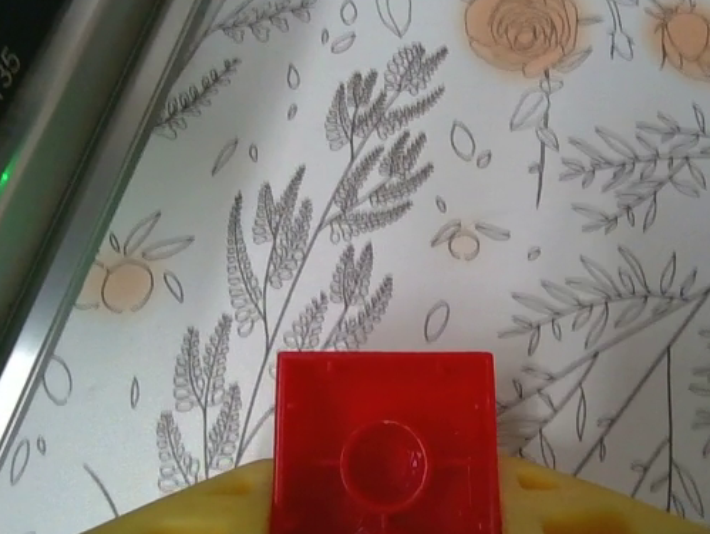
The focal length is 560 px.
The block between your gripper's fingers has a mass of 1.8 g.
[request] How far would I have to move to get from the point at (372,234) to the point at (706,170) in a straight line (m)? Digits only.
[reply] 0.072
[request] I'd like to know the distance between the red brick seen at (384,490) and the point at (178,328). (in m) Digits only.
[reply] 0.053
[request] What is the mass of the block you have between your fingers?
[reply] 1.8 g
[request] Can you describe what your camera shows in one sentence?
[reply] A red square block with a round recess sits between yellow gripper fingers, above a white surface printed with grey leaves and orange flowers, with a silver metallic edge on the left.
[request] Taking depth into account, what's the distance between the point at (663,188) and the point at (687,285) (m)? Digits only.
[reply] 0.021
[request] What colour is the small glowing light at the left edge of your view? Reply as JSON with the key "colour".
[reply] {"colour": "green"}
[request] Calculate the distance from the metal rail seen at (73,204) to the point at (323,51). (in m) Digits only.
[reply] 0.064
